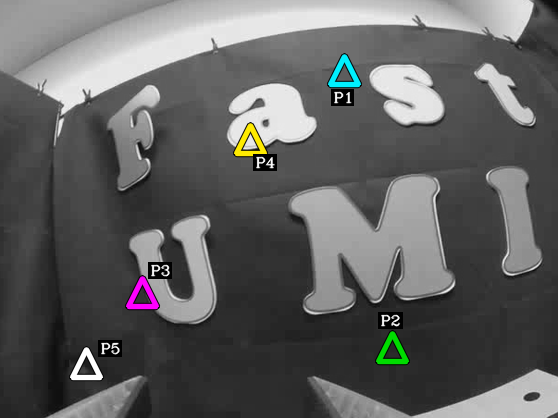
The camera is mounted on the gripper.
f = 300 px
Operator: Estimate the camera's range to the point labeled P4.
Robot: Close to 697 mm.
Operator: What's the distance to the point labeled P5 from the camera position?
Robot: 692 mm, roughly.
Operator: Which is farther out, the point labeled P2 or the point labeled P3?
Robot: The point labeled P3 is more distant.
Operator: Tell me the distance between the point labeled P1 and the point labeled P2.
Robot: roughly 769 mm
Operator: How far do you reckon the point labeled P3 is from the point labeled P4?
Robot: That's roughly 531 mm.
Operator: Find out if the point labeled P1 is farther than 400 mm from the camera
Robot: Yes.
